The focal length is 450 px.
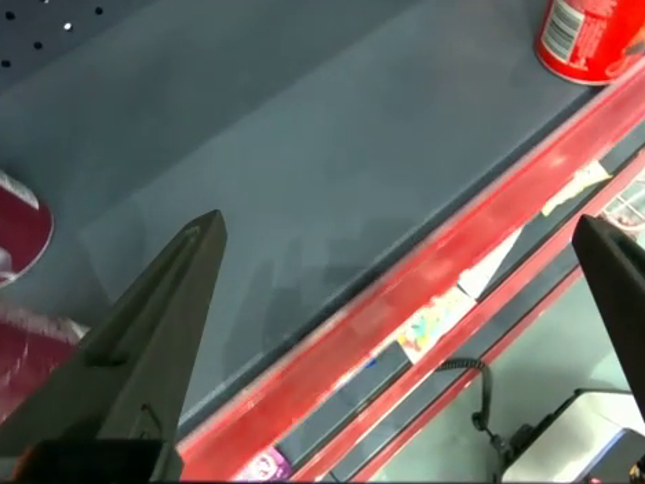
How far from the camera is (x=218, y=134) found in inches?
11.81

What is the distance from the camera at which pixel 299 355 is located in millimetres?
224

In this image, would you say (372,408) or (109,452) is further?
(372,408)

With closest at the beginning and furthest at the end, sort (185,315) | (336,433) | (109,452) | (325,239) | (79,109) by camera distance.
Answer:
(109,452)
(185,315)
(325,239)
(79,109)
(336,433)

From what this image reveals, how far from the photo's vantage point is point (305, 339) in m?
0.226

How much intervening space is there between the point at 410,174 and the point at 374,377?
0.405 metres

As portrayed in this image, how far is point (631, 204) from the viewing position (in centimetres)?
112.4

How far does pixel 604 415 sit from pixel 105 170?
94.6 cm

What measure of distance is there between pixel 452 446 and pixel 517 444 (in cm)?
14.2

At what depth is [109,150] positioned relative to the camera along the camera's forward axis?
1.016 ft

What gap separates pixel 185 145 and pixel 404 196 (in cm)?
14.7

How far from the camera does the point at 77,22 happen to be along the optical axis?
1.141ft

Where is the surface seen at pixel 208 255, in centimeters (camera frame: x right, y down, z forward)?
(-2.8, 0.3, 11.5)

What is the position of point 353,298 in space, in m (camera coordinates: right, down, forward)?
(0.016, 0.029, 0.233)

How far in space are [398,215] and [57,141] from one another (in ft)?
0.781

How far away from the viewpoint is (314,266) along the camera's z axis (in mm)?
244

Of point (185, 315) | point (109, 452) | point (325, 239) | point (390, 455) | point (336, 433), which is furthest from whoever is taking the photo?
point (390, 455)

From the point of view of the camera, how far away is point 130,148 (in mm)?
308

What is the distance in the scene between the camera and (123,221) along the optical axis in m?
0.282

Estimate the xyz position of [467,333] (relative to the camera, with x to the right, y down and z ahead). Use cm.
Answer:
(21.1, 13.2, 63.6)

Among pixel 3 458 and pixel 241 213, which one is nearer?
pixel 3 458

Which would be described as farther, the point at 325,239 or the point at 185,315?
the point at 325,239

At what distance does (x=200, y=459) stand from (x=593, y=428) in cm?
87.5
